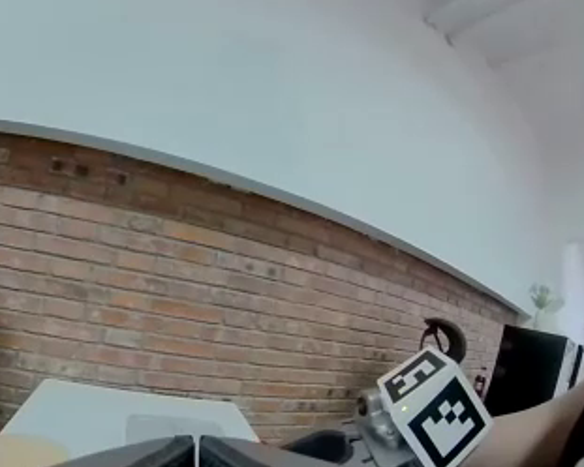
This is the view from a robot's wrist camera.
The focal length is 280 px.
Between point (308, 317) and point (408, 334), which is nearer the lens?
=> Point (308, 317).
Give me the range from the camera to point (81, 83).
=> 0.583 m.
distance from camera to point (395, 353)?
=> 1.302 m.
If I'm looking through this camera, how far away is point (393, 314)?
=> 1.300 m.
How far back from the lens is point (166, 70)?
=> 0.711 m.
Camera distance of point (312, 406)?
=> 1.026 m.
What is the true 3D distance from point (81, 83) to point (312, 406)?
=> 1.338 m.
